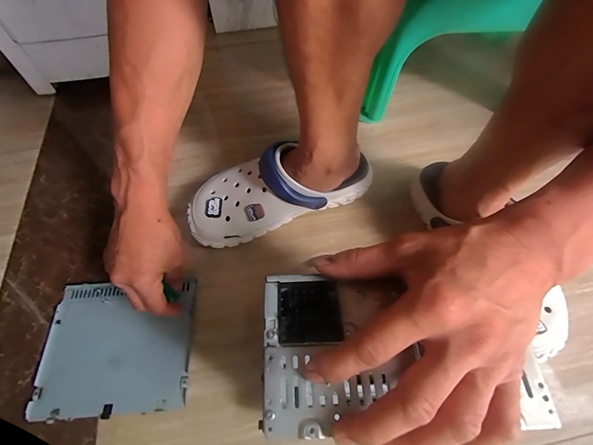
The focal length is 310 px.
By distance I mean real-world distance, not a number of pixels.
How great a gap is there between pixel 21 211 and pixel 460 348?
60.6 cm

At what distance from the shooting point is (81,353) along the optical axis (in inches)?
14.95

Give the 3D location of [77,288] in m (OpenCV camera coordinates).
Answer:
(-0.294, 0.088, 0.418)

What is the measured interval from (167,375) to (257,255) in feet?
0.598

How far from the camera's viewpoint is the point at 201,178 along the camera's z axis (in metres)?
0.515

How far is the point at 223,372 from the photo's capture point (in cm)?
37.1

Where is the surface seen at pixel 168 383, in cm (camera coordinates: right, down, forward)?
(-15.0, 18.9, 36.6)

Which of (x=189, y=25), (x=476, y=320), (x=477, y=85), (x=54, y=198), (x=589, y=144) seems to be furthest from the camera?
(x=477, y=85)

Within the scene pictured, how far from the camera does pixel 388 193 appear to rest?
19.50 inches

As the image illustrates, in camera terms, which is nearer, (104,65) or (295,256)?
(295,256)

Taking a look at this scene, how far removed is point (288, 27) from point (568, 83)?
0.205 meters

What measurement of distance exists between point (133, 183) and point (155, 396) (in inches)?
9.61

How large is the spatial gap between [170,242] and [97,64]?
432mm

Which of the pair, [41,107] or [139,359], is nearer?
[139,359]

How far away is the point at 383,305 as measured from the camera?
0.719 feet

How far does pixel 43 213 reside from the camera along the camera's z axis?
0.476 metres

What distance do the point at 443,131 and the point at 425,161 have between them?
77mm

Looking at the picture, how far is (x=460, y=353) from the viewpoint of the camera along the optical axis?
161 mm

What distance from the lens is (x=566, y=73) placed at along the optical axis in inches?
8.38

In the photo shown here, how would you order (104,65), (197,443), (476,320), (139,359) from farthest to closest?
(104,65) → (139,359) → (197,443) → (476,320)

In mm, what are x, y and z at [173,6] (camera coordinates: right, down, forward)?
(-107, -187, 270)

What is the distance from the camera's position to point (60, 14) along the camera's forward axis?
0.489 meters

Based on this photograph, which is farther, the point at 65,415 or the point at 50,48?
the point at 50,48
